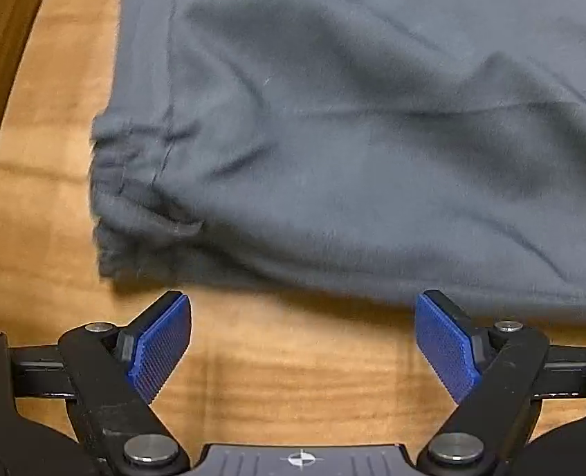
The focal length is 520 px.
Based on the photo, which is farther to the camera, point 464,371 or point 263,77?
point 263,77

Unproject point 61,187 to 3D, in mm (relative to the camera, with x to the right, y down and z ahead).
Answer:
(-108, -21, 224)

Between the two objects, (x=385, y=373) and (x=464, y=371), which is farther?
(x=385, y=373)

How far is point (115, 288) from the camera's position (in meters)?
0.215

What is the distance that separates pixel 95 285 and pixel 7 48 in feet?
0.451

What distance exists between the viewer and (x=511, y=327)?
10.3 cm

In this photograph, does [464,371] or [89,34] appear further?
[89,34]

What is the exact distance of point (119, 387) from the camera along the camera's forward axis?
0.081 m

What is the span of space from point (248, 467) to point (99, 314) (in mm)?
169

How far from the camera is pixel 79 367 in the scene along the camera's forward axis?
87 millimetres

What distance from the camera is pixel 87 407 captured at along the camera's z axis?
0.075 metres

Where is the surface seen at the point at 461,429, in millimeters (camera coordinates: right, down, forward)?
(25, 29, 70)

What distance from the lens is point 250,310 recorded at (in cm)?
20.8

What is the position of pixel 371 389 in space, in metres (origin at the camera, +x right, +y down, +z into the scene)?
(0.031, 0.061, 0.200)

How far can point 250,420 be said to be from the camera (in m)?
0.200

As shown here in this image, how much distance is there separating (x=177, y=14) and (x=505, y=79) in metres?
0.140

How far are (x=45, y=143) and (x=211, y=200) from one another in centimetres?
10.6

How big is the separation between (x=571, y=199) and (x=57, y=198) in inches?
8.84

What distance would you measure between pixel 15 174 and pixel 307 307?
154 millimetres

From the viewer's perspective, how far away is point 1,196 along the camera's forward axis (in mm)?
225

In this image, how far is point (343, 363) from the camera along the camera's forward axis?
0.664 ft
